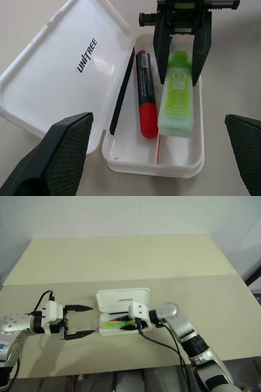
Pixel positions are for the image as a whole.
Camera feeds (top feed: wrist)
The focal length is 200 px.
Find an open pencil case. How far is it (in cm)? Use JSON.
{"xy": [189, 166], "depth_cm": 17.0}
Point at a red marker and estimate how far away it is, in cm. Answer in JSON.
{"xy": [146, 92], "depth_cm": 21.4}
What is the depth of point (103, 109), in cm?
20.2
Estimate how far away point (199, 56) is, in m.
0.173
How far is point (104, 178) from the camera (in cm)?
18.8
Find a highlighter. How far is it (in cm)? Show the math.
Pixel: (177, 94)
Opposite edges: (162, 92), (193, 95)
Size in pixels = √((193 − 162)² + (95 − 92)²) = 31 px
True size ≈ 2.6 cm
Depth = focal length × true size ÷ size in pixels = 200 × 2.6 ÷ 31 = 16.8 cm
